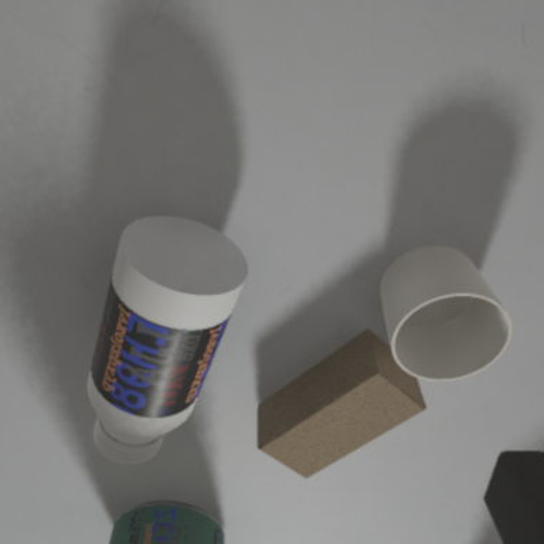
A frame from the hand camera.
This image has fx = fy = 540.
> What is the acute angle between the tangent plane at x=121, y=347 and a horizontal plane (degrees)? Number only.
34
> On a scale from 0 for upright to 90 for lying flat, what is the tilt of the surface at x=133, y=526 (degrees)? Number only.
0
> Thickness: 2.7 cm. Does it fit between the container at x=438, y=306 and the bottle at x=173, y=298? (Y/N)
Y
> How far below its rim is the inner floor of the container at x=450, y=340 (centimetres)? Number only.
2.9
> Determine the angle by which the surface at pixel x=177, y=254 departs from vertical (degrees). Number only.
0
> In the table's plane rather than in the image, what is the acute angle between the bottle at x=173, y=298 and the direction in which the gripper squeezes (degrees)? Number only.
72
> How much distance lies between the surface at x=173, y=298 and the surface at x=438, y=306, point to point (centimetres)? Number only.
11.3
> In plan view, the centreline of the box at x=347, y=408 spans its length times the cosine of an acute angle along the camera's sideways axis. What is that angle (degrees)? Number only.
45
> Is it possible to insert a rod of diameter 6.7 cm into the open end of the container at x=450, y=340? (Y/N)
N
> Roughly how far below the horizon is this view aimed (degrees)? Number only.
55
